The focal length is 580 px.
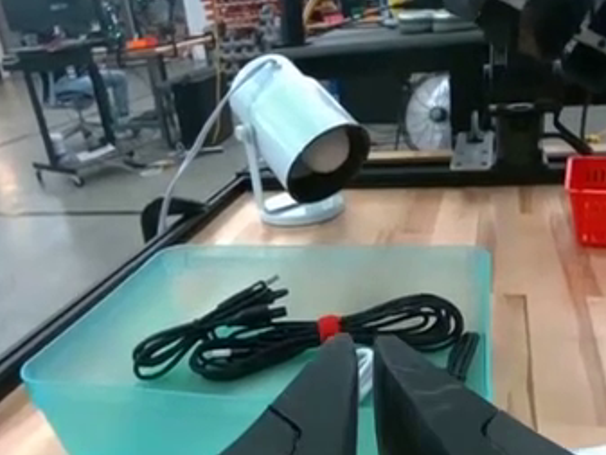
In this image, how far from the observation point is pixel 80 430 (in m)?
0.347

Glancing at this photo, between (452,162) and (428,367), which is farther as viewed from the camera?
(452,162)

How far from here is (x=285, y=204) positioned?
0.771 meters

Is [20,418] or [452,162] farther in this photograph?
[452,162]

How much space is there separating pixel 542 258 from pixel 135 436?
1.392 ft

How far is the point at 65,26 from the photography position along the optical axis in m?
3.347

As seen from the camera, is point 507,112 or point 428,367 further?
point 507,112

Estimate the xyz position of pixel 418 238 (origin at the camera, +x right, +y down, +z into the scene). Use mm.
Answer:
(130, 13, 656)

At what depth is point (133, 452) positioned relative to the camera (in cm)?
34.3

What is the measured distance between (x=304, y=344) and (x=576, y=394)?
0.646 feet

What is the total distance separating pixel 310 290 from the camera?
1.715ft

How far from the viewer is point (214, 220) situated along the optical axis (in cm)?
79.5

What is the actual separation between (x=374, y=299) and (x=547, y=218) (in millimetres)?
282

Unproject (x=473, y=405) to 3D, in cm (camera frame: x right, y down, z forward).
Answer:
(2.2, 2.3, 7.5)

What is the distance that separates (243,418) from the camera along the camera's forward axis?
0.301 metres

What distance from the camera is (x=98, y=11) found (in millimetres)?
3393

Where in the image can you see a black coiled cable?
[306, 330]

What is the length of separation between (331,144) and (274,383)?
13.91 inches
